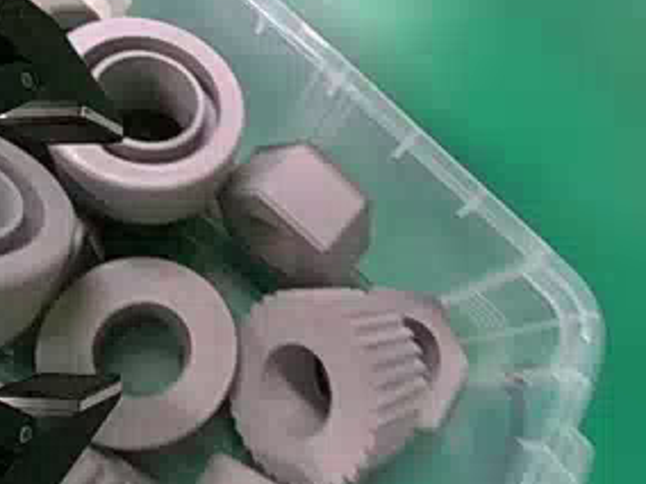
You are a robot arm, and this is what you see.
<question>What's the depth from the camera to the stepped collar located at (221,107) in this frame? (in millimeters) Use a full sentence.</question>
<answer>The stepped collar located at (221,107) sits 258 millimeters from the camera.</answer>
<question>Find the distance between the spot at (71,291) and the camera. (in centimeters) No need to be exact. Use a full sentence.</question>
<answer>The spot at (71,291) appears at a camera distance of 25 centimeters.</answer>
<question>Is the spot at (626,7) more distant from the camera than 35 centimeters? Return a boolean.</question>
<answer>true</answer>
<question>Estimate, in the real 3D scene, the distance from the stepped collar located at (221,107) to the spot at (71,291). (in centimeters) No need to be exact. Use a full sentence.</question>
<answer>The distance of the stepped collar located at (221,107) from the spot at (71,291) is about 12 centimeters.</answer>
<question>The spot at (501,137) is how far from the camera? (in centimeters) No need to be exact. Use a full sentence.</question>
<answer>Seen from the camera, the spot at (501,137) lies at a depth of 49 centimeters.</answer>
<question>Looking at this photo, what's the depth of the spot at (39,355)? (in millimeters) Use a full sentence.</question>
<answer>From the viewpoint of this photo, the spot at (39,355) is 241 millimeters away.</answer>
